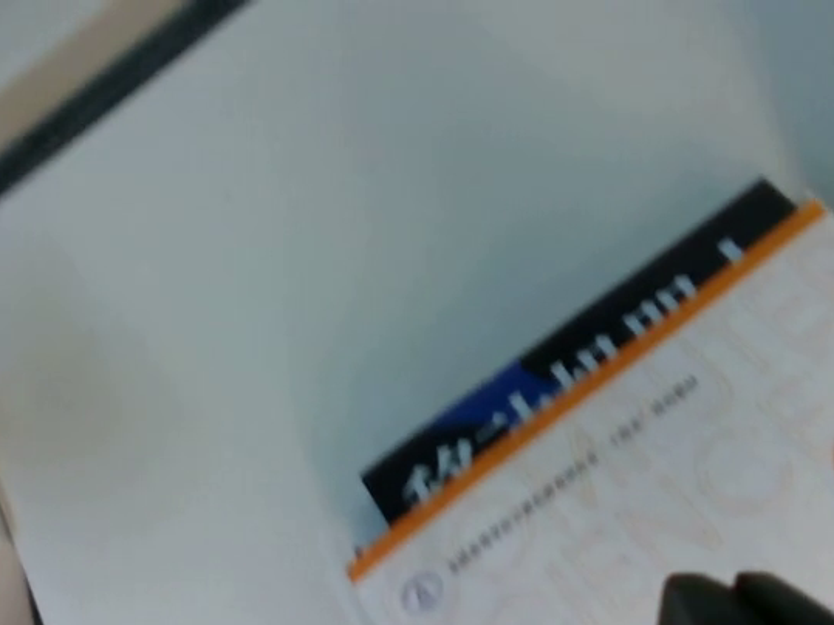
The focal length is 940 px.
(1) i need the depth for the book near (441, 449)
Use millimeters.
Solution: 334 millimeters.
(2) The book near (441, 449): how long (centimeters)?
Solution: 17.2 centimeters.
